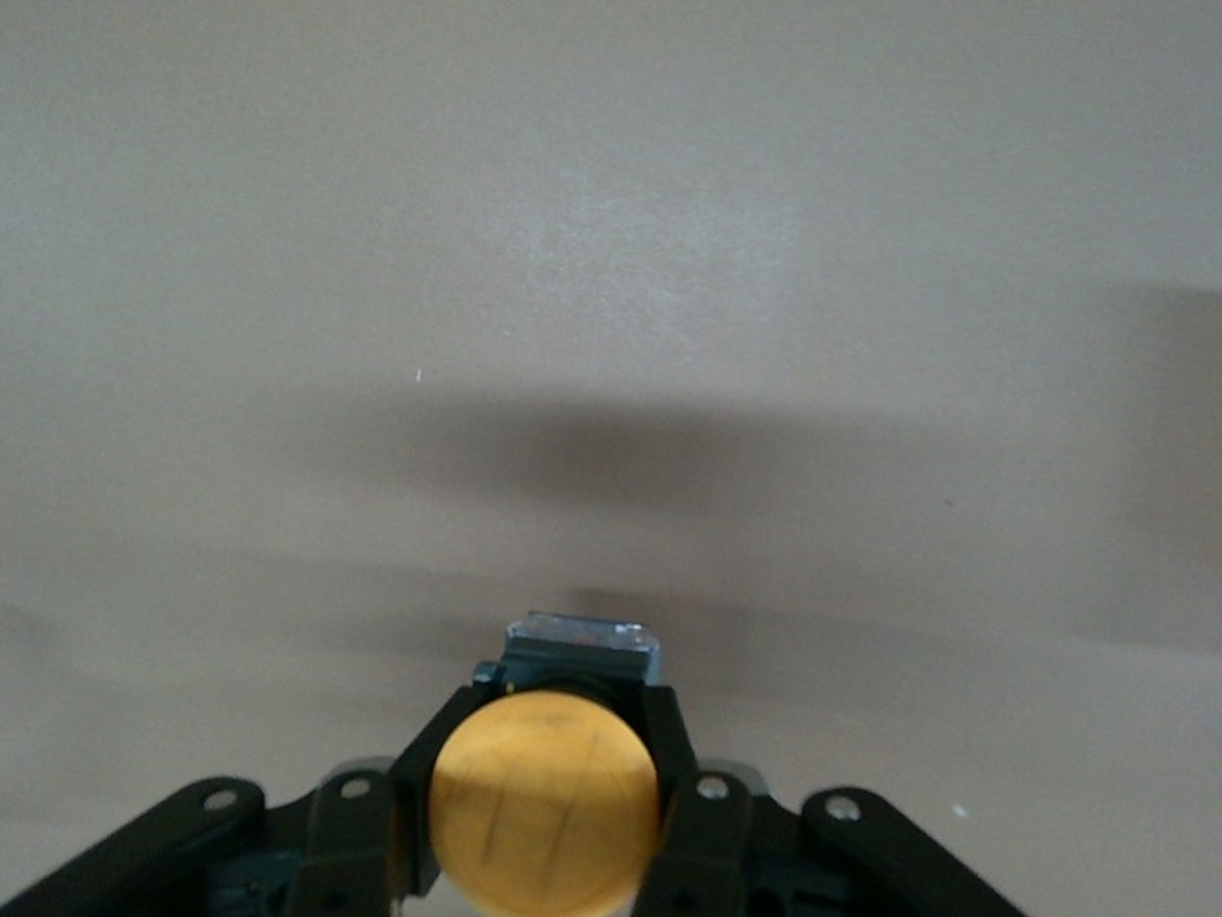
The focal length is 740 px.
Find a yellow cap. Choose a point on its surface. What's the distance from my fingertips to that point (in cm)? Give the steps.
Where the fingertips would meet: pixel (567, 730), depth ~ 16.4 cm
Yellow cap: pixel (545, 782), depth ~ 11.7 cm
Forward = object depth - fingertip depth = 11.7 - 16.4 = -4.7 cm
Right of the fingertips ~ 0.0 cm
Down from the fingertips ~ -0.9 cm
Distance = sqrt(forward**2 + right**2 + down**2) = sqrt((-4.7)**2 + 0.0**2 + (-0.9)**2) = 4.8 cm
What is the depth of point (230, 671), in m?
0.248
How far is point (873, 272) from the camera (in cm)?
21.9
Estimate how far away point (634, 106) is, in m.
0.216
